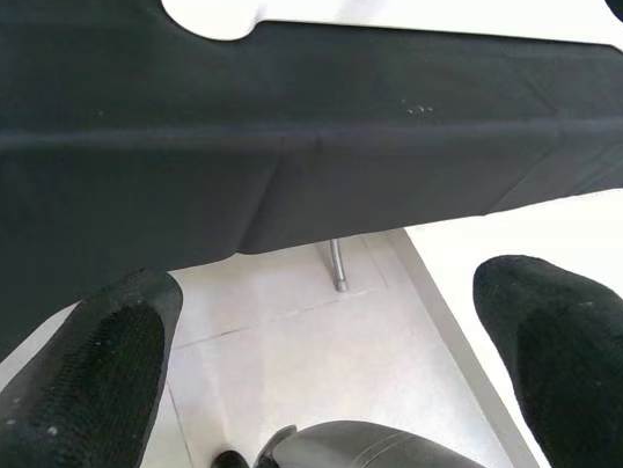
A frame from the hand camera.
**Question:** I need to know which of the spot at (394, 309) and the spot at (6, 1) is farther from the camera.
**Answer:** The spot at (394, 309).

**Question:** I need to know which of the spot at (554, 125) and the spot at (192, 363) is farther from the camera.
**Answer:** The spot at (192, 363).

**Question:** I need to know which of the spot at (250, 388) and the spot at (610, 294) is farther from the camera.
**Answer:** The spot at (250, 388).

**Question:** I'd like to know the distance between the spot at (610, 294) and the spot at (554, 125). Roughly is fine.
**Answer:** 15 inches.

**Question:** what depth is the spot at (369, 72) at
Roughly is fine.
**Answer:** 13 inches.

